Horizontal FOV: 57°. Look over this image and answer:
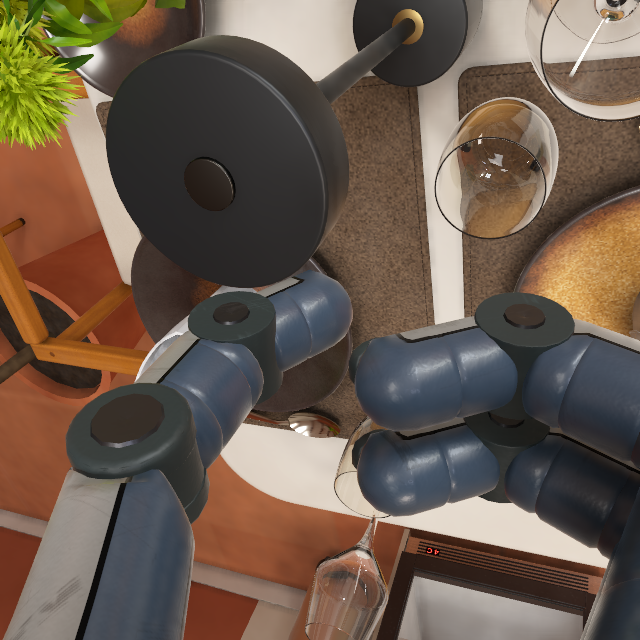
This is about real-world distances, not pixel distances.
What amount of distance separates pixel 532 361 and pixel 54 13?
9.22 inches

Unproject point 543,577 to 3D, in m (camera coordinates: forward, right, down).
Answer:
(1.823, 0.687, 0.792)

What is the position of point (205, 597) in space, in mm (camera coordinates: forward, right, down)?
(2622, -506, 1227)

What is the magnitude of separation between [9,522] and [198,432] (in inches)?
143.52

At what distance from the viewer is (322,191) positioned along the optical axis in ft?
0.58

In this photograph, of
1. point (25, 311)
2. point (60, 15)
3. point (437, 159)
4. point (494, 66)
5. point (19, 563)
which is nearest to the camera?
point (60, 15)

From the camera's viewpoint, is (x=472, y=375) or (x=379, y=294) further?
(x=379, y=294)

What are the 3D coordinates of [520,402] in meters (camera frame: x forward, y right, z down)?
(0.084, 0.028, 0.012)

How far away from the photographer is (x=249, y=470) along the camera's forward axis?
0.86 meters

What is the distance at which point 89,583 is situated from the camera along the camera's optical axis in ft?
0.20

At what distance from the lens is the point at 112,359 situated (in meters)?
0.98

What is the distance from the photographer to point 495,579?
1807mm

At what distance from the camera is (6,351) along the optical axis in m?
1.56

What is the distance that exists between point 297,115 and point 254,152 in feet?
0.06

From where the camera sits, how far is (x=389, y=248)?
56.3cm

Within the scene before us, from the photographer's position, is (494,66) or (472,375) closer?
(472,375)

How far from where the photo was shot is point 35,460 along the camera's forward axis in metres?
2.77

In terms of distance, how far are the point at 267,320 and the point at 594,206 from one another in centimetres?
41.9

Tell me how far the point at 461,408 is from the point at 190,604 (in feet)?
9.43

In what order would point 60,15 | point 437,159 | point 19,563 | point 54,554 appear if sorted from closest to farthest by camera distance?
point 54,554
point 60,15
point 437,159
point 19,563

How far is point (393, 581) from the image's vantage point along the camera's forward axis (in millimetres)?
1856

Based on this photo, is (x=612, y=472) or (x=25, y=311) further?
(x=25, y=311)

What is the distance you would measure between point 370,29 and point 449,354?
1.230ft
